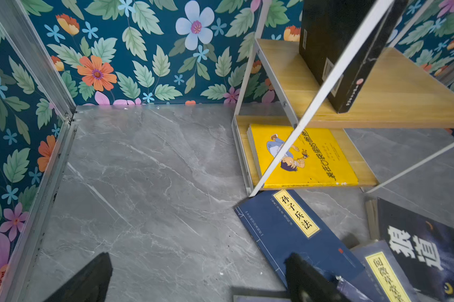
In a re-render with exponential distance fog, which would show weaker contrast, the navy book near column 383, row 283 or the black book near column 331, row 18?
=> the navy book
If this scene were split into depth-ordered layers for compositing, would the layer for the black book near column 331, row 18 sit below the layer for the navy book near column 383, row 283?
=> no
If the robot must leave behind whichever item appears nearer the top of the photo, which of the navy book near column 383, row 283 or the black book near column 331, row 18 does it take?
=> the navy book
